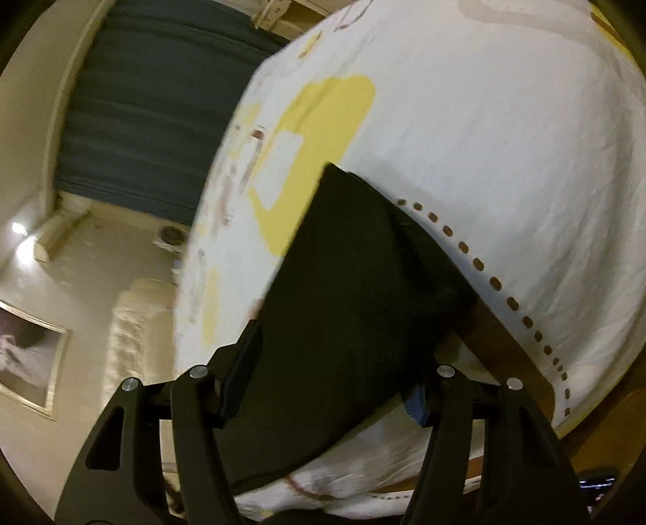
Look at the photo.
What's the length of the vector from pixel (134, 213) to pixel (184, 158)?
A. 1.6 metres B. 2.4 metres C. 0.7 metres D. 1.1 metres
D. 1.1 metres

Looking at this photo, what's the depth of pixel (441, 208)?
A. 0.1 metres B. 0.2 metres
A. 0.1 metres

is pixel (184, 158) nearer to camera compared to pixel (180, 218)
A. No B. Yes
B. Yes

Say which is nearer to the lens: pixel (134, 213) or pixel (386, 76).
A. pixel (386, 76) B. pixel (134, 213)
A. pixel (386, 76)

Range to pixel (150, 217)?
A. 0.4 metres B. 2.7 metres C. 0.8 metres D. 1.5 metres
B. 2.7 metres

